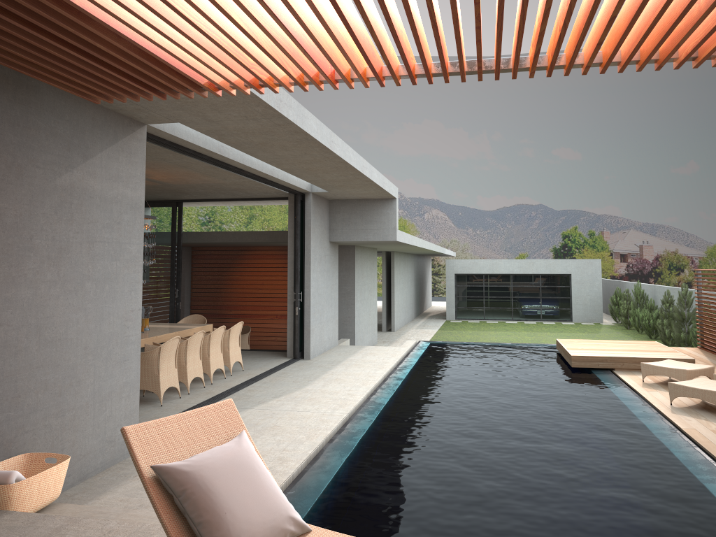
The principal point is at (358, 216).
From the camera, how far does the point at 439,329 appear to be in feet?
78.6

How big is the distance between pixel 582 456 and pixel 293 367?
614 centimetres

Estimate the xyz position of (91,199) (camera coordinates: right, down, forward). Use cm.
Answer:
(-234, -15, 543)

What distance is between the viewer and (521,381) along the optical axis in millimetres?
9799

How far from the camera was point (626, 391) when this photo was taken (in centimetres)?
903

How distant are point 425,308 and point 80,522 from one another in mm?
31158

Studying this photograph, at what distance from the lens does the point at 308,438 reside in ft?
21.5

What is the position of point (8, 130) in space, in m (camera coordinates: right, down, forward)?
(-2.54, -0.63, 4.49)

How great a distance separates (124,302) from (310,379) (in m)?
4.68

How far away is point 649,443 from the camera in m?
6.38

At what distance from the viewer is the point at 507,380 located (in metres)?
9.86

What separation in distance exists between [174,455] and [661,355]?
33.7 feet

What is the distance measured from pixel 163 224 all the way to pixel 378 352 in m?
5.50

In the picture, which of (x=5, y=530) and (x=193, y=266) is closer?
(x=5, y=530)

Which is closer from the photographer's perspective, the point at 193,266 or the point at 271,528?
the point at 271,528

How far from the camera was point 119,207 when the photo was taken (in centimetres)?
584

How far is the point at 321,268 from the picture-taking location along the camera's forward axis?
12.9 metres

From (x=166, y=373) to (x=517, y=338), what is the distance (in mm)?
15266

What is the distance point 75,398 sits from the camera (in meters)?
5.17

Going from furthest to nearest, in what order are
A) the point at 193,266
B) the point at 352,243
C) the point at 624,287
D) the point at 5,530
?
the point at 624,287
the point at 193,266
the point at 352,243
the point at 5,530

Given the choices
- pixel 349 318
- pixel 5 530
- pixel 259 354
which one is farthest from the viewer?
pixel 349 318

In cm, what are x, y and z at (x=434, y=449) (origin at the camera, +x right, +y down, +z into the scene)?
(77, 233, 619)

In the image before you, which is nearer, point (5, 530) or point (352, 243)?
point (5, 530)
